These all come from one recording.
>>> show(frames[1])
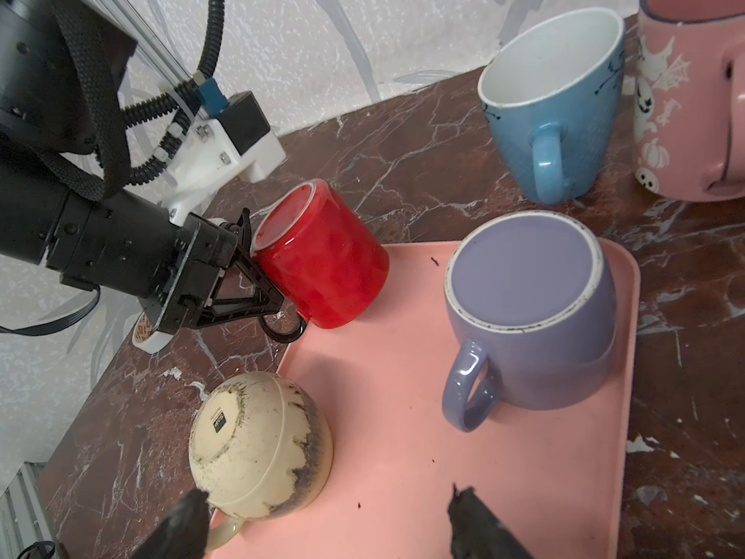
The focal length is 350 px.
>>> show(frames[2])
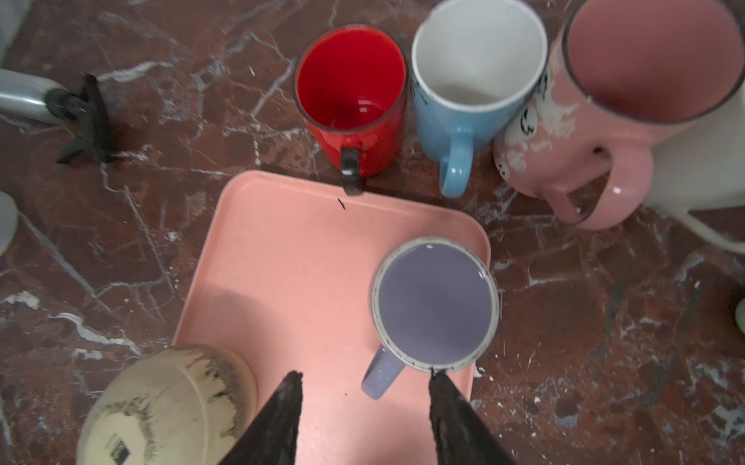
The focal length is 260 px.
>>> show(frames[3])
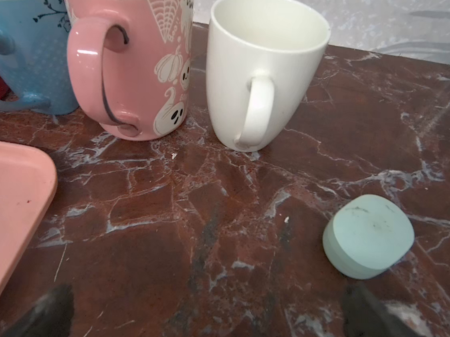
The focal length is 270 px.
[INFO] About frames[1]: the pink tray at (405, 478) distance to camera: 24.8 cm
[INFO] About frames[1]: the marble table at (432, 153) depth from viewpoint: 41.2 cm
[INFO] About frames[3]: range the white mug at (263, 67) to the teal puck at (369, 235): 12.0 cm
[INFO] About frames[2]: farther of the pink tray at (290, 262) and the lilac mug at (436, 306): the pink tray
